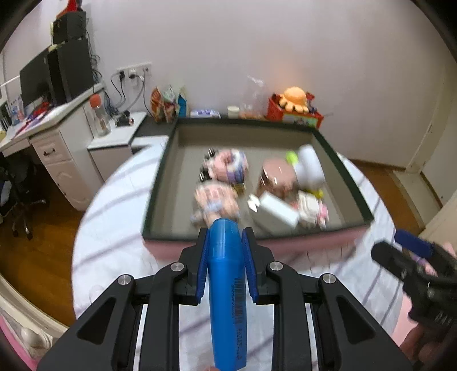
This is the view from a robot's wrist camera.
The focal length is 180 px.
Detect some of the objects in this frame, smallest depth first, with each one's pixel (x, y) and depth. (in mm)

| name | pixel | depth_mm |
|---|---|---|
| white box | [273, 214] | 192 |
| pink doll toy | [215, 200] | 194 |
| brown jar | [277, 177] | 209 |
| pink storage box | [168, 228] | 212 |
| white bottle | [309, 172] | 225 |
| pink doll toy | [230, 166] | 238 |
| clear bottle | [102, 127] | 830 |
| orange octopus plush | [294, 97] | 892 |
| red box | [275, 112] | 978 |

